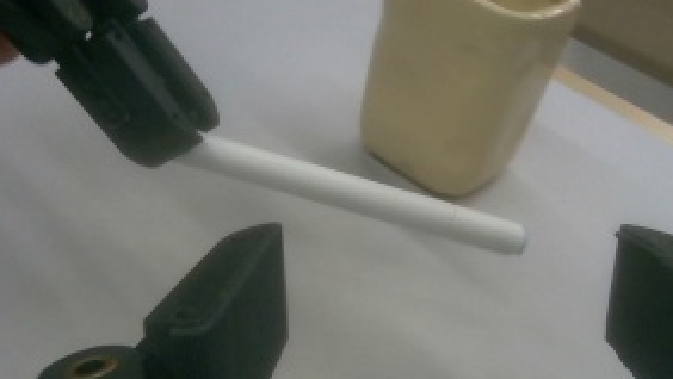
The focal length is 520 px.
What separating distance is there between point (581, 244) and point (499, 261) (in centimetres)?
5.9

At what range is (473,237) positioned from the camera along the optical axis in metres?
0.177

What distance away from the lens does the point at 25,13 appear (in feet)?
0.459

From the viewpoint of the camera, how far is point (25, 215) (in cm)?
24.1

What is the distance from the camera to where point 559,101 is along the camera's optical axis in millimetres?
425

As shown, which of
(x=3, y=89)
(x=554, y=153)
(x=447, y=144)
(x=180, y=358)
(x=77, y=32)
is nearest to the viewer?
(x=180, y=358)

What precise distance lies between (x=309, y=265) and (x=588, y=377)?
13.5cm

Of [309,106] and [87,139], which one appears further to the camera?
[309,106]

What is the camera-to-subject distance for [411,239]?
265 mm

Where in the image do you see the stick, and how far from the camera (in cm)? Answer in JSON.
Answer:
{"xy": [361, 194], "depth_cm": 18.1}

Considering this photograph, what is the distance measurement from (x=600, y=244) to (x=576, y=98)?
0.635 ft

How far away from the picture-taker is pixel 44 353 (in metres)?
0.192

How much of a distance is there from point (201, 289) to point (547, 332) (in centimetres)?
19.9

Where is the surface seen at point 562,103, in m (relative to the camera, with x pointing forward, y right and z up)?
(0.420, 0.190, 0.072)

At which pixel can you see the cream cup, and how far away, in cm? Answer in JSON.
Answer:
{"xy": [464, 79], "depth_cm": 24.7}

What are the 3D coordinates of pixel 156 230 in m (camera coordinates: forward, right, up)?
(0.245, -0.080, -0.019)

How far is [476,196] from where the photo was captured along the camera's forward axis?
301 mm

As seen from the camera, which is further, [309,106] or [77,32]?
[309,106]

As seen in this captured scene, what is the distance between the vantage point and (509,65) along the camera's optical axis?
9.35 inches
